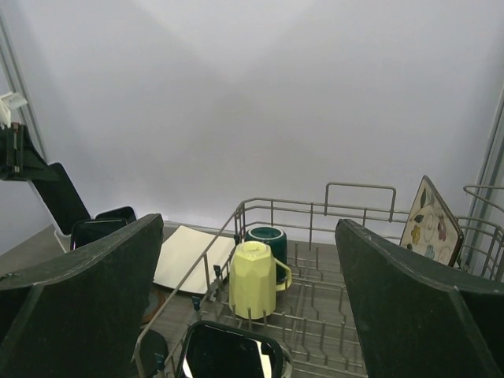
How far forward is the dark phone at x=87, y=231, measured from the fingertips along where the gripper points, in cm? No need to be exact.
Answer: about 13 cm
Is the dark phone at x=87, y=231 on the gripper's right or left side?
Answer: left
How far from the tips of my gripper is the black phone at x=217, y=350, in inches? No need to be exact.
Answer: about 5 in
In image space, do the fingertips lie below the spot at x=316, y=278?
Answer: no
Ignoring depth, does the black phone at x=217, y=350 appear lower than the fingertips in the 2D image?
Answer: yes
